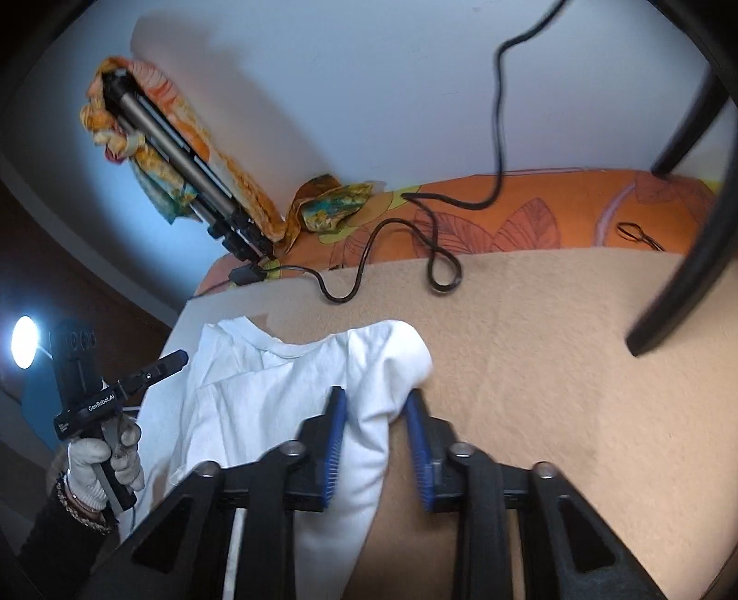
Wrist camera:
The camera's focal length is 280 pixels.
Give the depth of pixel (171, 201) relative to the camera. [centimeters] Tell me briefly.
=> Approximately 23.2cm.
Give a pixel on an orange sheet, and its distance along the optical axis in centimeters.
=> (531, 221), 15.1cm
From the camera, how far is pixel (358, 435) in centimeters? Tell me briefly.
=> 11.9cm, roughly.
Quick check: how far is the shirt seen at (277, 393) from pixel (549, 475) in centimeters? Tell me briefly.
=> 14.8cm
